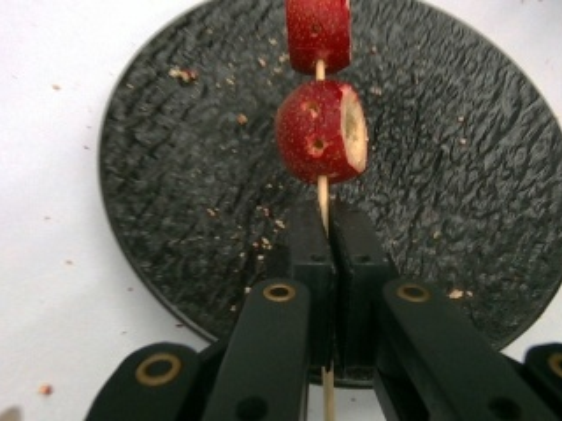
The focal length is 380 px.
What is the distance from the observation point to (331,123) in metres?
0.083

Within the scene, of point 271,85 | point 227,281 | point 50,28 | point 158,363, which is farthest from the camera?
point 50,28

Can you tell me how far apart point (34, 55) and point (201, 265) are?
0.158 meters

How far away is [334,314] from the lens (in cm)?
8.2

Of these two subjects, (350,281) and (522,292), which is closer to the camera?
(350,281)

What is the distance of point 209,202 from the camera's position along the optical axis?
158 millimetres

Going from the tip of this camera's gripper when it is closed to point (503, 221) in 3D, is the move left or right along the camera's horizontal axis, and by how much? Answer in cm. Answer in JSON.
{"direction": "right", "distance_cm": 8.4}

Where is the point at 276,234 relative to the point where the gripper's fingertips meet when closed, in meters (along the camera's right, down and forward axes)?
(-0.013, 0.003, 0.044)

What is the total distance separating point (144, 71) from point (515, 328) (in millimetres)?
187

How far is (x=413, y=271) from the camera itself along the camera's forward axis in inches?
5.99

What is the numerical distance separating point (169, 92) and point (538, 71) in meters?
0.217

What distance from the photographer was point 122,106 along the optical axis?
0.540 ft

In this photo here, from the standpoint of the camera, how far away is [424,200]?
0.170 m

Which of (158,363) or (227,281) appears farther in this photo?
(227,281)

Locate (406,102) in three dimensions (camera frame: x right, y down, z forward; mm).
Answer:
(65, -56, 195)

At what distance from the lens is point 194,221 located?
0.151m

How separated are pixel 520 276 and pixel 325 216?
101 millimetres

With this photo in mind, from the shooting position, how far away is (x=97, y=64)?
0.203 meters

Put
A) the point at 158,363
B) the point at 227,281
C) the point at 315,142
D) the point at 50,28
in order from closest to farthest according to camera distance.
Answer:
1. the point at 158,363
2. the point at 315,142
3. the point at 227,281
4. the point at 50,28

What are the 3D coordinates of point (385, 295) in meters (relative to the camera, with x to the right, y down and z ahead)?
(0.019, 0.015, 0.068)

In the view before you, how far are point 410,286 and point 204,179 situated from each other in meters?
0.111

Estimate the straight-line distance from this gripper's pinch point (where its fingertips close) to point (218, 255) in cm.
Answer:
5.0

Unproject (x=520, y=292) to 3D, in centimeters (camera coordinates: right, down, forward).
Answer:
(9.1, 3.1, 14.3)

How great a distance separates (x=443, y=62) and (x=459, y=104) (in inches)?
1.06

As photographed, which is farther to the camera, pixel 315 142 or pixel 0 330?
pixel 0 330

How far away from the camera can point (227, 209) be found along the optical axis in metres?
0.158

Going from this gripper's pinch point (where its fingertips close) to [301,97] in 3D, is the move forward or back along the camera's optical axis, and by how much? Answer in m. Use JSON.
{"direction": "back", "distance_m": 0.025}
